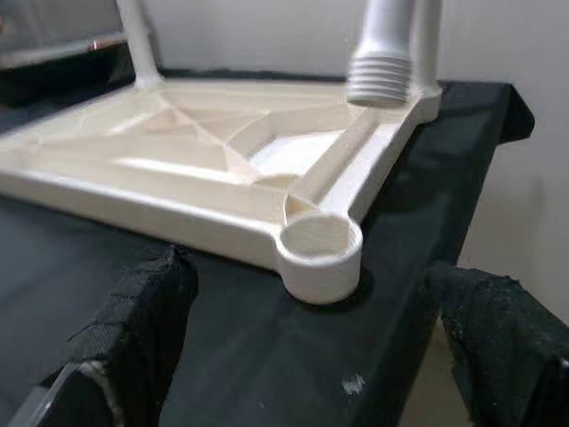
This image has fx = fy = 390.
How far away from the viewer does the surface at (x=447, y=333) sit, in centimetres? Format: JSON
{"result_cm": 9.7}
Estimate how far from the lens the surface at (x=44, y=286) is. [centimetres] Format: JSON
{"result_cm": 31.0}
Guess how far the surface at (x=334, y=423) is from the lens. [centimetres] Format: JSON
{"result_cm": 17.9}
